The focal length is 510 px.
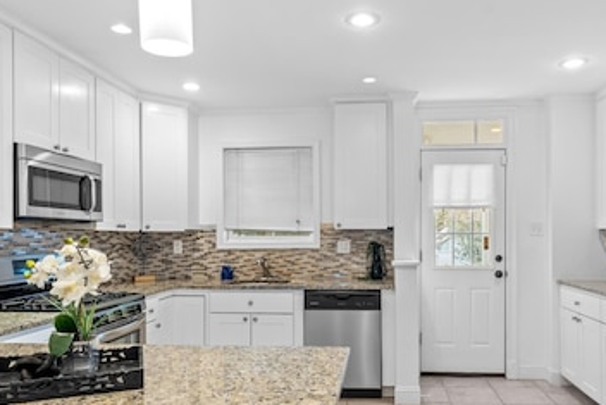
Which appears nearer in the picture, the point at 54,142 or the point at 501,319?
the point at 54,142

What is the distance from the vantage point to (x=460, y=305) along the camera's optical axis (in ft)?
14.6

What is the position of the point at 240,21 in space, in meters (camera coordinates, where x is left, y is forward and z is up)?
(0.32, 2.81, 0.96)

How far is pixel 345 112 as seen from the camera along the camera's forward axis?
426 cm

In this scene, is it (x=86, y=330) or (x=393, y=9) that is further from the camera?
(x=393, y=9)

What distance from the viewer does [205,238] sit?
4.83m

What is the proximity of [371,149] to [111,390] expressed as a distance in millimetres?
3215

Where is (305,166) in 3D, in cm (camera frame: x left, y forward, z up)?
(-4, 467, 32)

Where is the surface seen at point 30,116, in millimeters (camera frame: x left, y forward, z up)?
(1484, 2988, 466)

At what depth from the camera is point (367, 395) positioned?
4.02m

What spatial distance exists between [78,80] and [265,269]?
212cm

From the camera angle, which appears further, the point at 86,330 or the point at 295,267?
the point at 295,267

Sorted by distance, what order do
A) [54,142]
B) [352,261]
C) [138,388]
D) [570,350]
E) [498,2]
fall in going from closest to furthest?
[138,388]
[498,2]
[54,142]
[570,350]
[352,261]

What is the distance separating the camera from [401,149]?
3.99 metres

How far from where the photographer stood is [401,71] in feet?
11.7

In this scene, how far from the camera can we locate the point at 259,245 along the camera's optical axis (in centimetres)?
471

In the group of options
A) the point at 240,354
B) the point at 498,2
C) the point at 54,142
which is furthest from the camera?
the point at 54,142

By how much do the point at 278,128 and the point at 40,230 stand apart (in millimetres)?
2080

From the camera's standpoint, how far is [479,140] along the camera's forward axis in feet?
14.8

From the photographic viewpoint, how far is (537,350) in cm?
425

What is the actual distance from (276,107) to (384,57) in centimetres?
160

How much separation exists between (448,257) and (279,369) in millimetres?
3331

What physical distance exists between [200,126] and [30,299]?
2235mm
